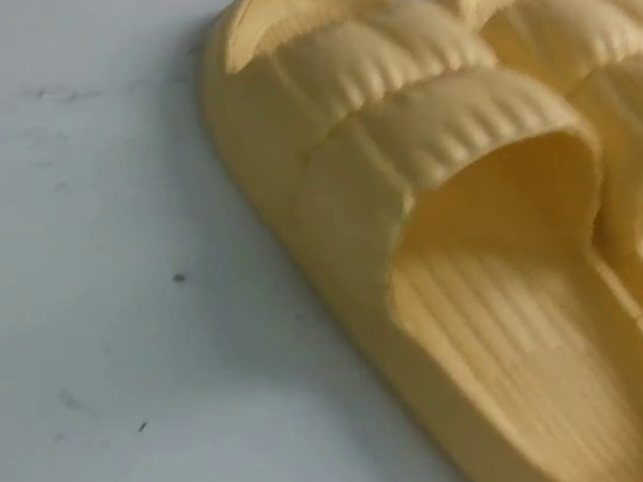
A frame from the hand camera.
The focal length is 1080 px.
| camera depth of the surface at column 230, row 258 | 14.7 inches |
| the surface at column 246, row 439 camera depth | 13.2 inches |
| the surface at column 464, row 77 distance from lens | 14.4 inches |
